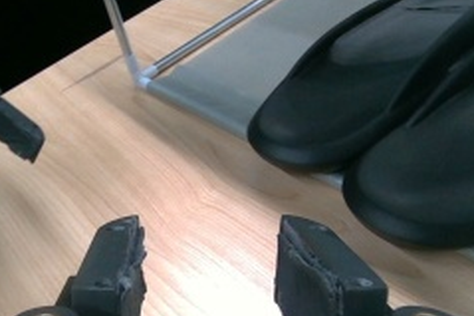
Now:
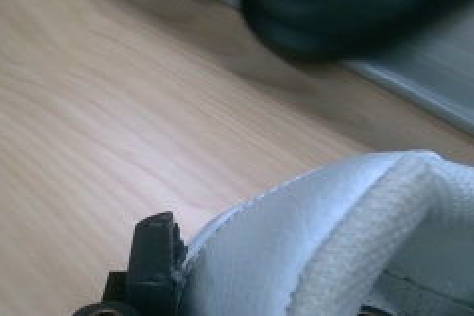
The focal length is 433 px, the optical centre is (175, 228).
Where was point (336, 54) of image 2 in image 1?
[447, 244]
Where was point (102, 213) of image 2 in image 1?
out of view
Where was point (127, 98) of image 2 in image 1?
[229, 267]
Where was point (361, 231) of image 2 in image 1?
out of view
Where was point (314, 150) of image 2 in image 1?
out of view
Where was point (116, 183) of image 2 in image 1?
out of view
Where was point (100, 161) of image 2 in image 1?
out of view
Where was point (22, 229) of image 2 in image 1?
out of view
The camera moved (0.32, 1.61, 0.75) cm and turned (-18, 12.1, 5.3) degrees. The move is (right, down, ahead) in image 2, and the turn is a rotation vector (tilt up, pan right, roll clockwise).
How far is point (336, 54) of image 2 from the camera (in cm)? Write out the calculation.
Match in image 1: (447, 244)
Lens distortion: small
Corrected for the turn = (447, 244) rotated by (18, -12.1, -5.3) degrees = (336, 90)
Shift in y = 90 - 54 = 36 px
Pixels from centre = 90 - 228 = -138 px
Depth = (focal length * move down - pixels from centre * move ahead) / shift = (433 * 1.61 - (-138) * 0.75) / 36 = (697.13 - (-103.5)) / 36 = 800.63 / 36 = 22.2 cm
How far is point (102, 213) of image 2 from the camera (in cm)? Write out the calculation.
Match in image 1: out of view, so can't triangulate
Depth by eye ~ 23.4 cm
